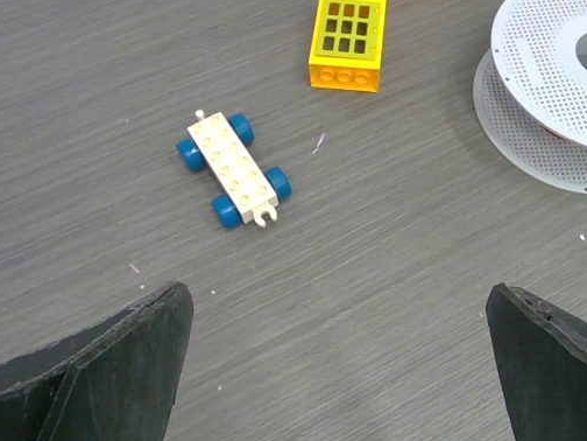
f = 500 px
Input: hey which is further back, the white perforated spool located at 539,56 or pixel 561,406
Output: the white perforated spool located at 539,56
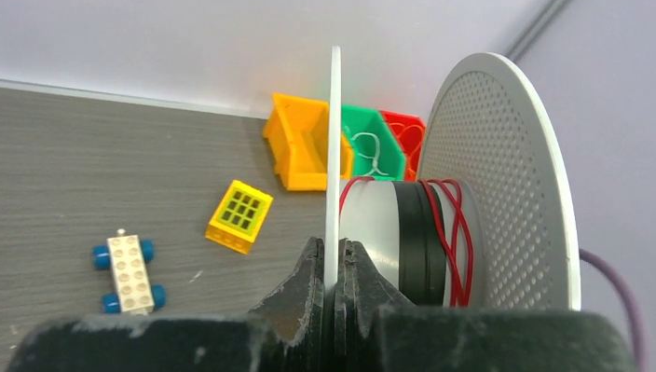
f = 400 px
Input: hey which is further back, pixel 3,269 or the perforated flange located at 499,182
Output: pixel 3,269
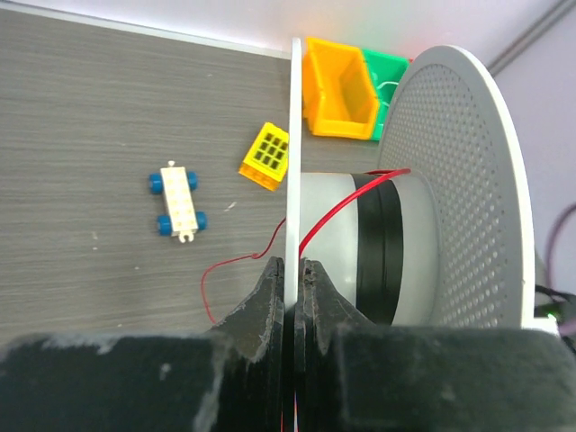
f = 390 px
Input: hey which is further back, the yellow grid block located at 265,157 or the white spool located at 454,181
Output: the yellow grid block
